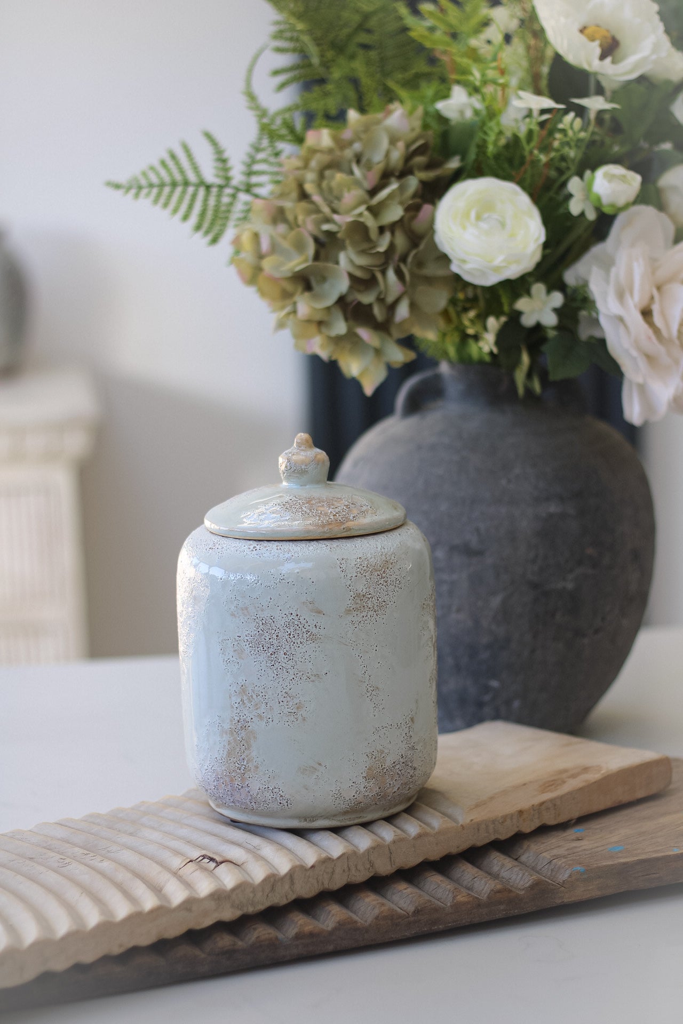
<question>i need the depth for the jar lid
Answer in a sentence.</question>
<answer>Its depth is about 92.8 cm.</answer>
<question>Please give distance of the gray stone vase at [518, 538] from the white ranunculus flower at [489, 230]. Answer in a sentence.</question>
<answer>I'd say 21.9 cm.</answer>
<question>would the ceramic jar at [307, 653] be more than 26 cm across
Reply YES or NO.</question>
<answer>NO.</answer>
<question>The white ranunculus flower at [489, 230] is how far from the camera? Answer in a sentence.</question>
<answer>I'd say 109.1 cm.</answer>
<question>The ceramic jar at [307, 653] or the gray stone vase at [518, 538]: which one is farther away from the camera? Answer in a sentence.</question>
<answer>That's the gray stone vase.</answer>
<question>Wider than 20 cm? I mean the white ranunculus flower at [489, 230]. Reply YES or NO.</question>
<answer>NO.</answer>
